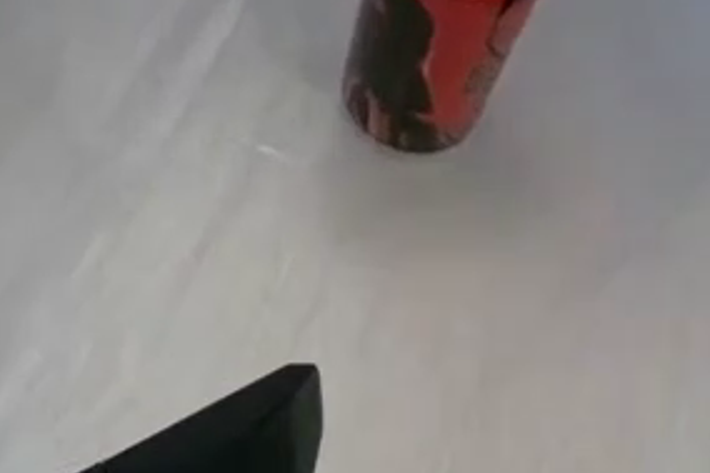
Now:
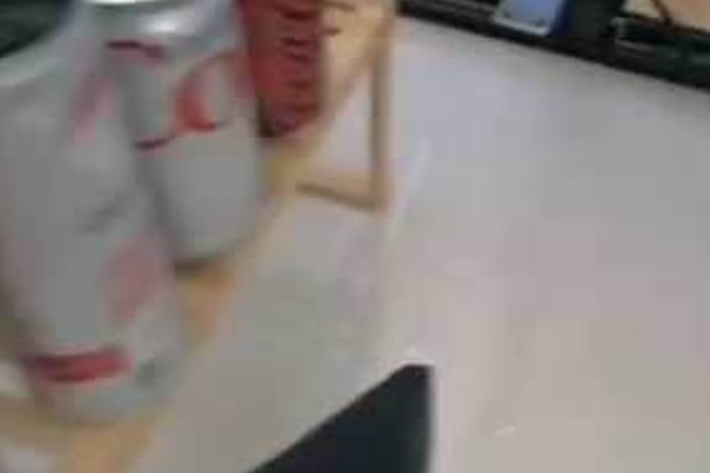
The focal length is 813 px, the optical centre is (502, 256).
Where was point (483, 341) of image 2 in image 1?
[107, 117]
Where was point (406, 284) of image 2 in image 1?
[3, 11]
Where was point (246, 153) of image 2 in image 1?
out of view
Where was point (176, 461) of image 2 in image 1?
out of view
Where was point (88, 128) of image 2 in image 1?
out of view
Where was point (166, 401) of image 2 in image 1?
out of view
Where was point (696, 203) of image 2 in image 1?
out of view
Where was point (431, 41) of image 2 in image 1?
out of view
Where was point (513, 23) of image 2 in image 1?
out of view
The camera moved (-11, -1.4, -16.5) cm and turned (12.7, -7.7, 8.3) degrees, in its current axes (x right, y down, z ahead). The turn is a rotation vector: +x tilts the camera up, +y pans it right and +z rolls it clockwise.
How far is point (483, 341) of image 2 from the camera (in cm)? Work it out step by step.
Same point in image 1: (107, 117)
Lens distortion: small
With the camera's turn undone = (107, 117) rotated by (-12.7, 7.7, -8.3) degrees = (234, 348)
Disparity in x = 234 − 483 = -249 px
Pixels from centre = 234 − 502 = -268 px
Depth = (focal length × move right − pixels from centre × move ahead) / disparity = (813 × (-11) − (-268) × (-16.5)) / (-249) = (-8943 − 4422) / (-249) = -13365 / (-249) = 53.7 cm
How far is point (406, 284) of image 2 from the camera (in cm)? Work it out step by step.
Same point in image 1: (3, 11)
Lens distortion: small
With the camera's turn undone = (3, 11) rotated by (-12.7, 7.7, -8.3) degrees = (141, 267)
Disparity in x = 141 − 406 = -265 px
Pixels from centre = 141 − 502 = -361 px
Depth = (focal length × move right − pixels from centre × move ahead) / disparity = (813 × (-11) − (-361) × (-16.5)) / (-265) = (-8943 − 5956.5) / (-265) = -14899.5 / (-265) = 56.2 cm
